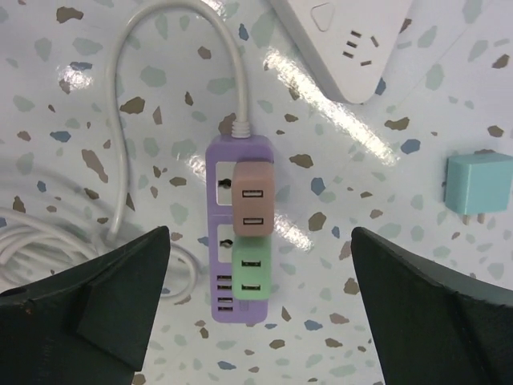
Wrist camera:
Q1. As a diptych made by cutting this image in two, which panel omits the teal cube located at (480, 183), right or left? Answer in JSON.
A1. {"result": "left"}

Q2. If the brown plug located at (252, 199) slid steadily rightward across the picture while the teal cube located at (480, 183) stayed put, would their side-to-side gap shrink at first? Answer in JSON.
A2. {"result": "yes"}

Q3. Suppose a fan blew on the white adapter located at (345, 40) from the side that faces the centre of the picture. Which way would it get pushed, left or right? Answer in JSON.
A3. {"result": "right"}

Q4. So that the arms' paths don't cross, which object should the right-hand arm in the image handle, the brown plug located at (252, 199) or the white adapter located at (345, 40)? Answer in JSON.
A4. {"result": "the white adapter"}

